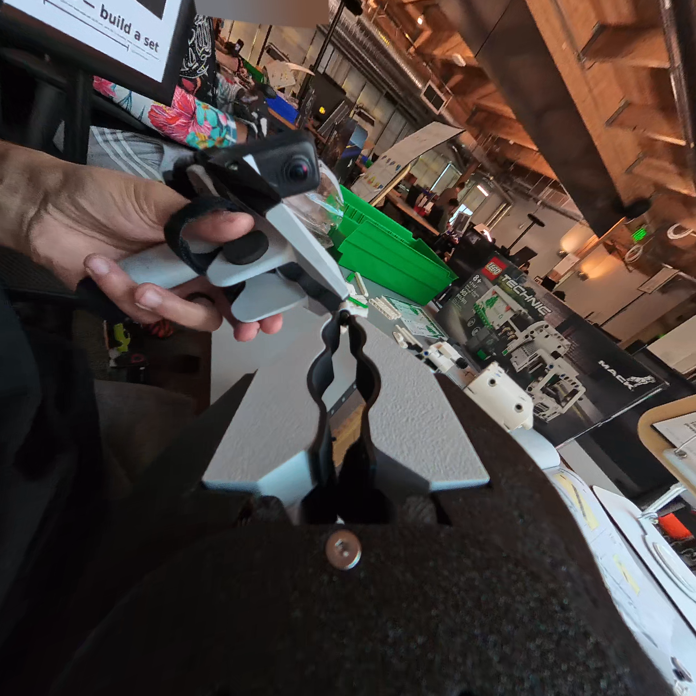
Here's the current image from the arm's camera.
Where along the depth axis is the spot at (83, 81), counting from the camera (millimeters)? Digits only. 366
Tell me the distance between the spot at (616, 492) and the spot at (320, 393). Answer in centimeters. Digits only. 72.8
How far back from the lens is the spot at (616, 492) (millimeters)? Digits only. 548
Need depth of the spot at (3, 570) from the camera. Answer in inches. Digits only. 5.2
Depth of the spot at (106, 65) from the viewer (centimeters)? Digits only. 35.5
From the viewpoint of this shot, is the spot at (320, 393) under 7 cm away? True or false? False
